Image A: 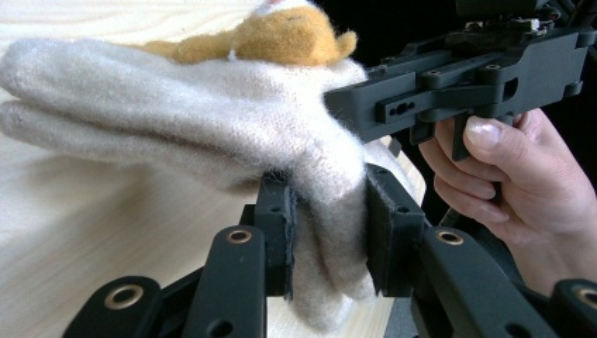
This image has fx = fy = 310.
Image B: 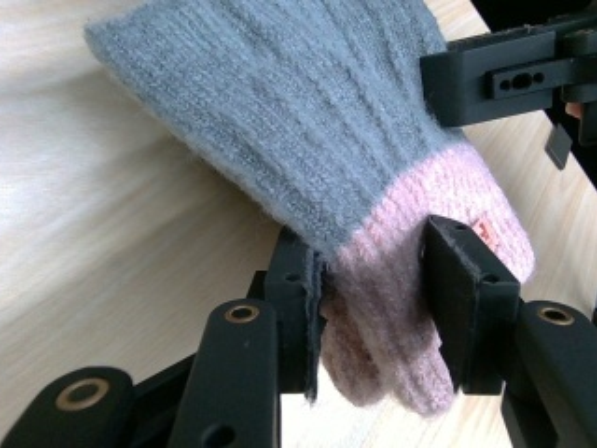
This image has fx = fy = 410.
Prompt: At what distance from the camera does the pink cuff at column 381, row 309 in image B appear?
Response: It's roughly 3.3 inches from the lens.

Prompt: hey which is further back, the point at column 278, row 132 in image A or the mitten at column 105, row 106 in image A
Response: My answer is the mitten at column 105, row 106 in image A.

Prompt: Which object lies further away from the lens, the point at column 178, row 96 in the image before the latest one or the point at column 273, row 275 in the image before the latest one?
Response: The point at column 178, row 96 in the image before the latest one lies farther out.

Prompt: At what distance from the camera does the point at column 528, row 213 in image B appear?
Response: It's roughly 9.6 inches from the lens.

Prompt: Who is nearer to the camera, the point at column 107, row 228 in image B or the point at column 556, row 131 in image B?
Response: The point at column 107, row 228 in image B, by the look of it.

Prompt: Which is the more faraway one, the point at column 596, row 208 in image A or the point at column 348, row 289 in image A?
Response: the point at column 596, row 208 in image A

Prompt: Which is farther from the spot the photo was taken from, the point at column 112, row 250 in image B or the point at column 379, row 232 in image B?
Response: The point at column 112, row 250 in image B is farther.

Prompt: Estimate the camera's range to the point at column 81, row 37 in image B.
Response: Close to 5.4 inches.

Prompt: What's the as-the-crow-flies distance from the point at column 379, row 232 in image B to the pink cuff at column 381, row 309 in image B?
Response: approx 0.6 inches

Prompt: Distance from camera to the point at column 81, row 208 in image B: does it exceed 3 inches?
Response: yes

